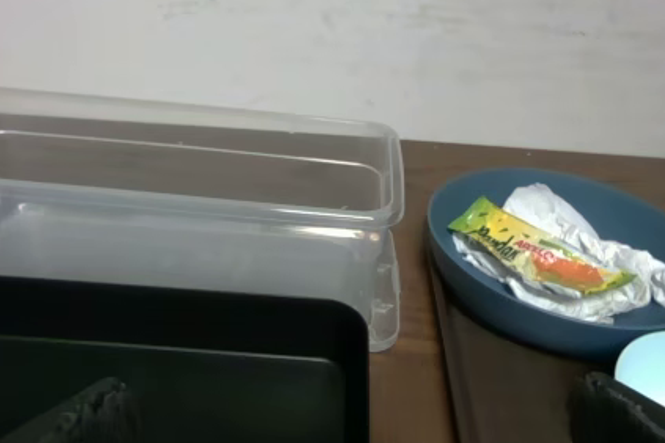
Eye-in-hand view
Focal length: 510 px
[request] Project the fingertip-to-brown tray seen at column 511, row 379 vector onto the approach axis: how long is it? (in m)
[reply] 0.169
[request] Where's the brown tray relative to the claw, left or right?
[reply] right
